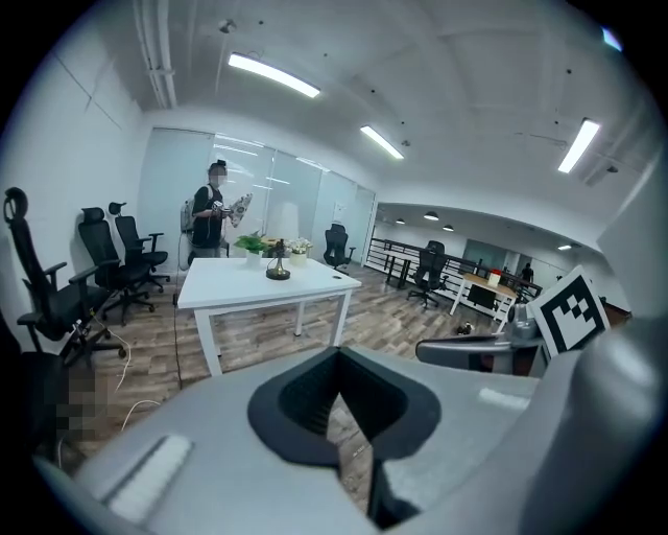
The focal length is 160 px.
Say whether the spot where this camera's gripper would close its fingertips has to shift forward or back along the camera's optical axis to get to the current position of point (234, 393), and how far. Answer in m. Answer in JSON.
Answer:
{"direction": "back", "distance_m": 0.050}

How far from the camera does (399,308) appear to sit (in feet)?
7.691

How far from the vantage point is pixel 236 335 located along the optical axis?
119.4 cm

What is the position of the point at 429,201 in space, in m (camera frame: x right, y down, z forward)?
(2.261, -1.634, 3.262)

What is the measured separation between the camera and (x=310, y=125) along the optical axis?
247.5 centimetres

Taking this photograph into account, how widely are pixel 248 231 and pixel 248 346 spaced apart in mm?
2085

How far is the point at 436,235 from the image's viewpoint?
169.70 inches

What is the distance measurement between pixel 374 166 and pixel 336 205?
1.745 m

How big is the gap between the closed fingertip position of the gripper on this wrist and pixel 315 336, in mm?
1474

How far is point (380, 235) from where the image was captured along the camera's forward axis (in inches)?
204.27

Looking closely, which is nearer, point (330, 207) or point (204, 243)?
point (204, 243)

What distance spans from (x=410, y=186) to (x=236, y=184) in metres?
3.891

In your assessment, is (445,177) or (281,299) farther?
(445,177)

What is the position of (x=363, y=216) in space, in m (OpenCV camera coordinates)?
(0.808, -1.475, 4.243)

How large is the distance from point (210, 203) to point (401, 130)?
3808 mm

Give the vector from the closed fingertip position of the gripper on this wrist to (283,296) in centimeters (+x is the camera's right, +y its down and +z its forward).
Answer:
(-22.2, 5.9, 52.2)

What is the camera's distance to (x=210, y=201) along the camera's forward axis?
1.265 meters

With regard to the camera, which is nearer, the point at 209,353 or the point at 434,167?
the point at 209,353

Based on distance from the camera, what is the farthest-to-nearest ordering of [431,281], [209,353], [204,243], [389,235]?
[389,235] → [431,281] → [204,243] → [209,353]

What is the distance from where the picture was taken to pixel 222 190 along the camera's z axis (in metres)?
2.055

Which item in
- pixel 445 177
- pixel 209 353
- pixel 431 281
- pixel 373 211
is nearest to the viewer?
pixel 209 353

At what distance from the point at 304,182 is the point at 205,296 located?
119.67 inches

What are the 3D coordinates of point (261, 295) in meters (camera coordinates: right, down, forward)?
(-0.283, 0.100, 0.569)

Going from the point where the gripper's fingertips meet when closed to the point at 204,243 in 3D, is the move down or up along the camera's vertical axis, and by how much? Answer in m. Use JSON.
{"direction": "up", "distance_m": 0.317}

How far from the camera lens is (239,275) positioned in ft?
2.310

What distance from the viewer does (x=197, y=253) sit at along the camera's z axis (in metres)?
1.348

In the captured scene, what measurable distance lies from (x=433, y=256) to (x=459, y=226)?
2.642 m
